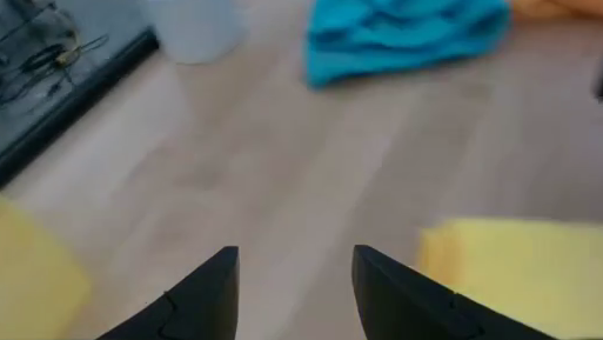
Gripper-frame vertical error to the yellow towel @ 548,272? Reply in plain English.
The up/down move of the end effector in its own frame that lines it up with the yellow towel @ 548,272 is 2.0 inches down.

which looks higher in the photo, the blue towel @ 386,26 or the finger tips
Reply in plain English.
The blue towel @ 386,26 is higher in the photo.

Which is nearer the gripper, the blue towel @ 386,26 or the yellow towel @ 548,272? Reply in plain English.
From the fingertips, the nearer of the yellow towel @ 548,272 and the blue towel @ 386,26 is the yellow towel.

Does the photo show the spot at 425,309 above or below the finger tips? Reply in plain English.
In the photo, the spot at 425,309 is below the finger tips.

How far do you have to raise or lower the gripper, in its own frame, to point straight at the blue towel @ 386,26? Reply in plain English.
For the arm to point straight at the blue towel @ 386,26, its up/down shift in the tool frame is 3.4 inches up.

